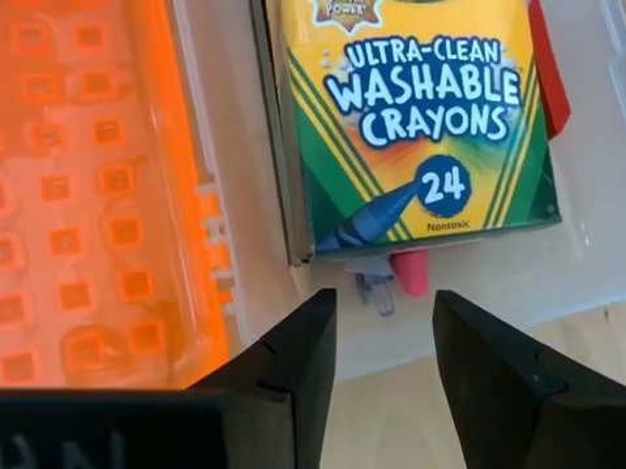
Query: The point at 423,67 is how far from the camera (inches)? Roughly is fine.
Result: 4
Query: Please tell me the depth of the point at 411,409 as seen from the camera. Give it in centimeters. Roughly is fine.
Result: 14
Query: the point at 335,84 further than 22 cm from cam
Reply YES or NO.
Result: NO
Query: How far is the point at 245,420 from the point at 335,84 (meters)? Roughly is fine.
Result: 0.09
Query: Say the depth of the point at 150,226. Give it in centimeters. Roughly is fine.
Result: 14
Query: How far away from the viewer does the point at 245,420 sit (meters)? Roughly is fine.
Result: 0.04
